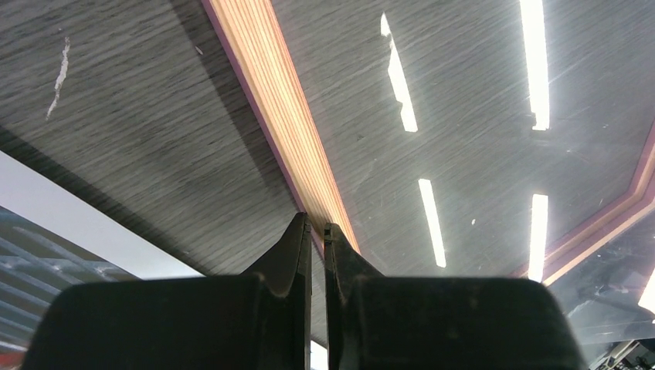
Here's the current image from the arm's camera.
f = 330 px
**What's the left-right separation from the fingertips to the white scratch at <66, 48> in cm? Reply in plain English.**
7.4 cm to the left.

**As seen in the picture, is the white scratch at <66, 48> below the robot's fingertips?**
No.

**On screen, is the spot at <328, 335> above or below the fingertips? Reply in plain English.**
The spot at <328, 335> appears below the fingertips in the frame.

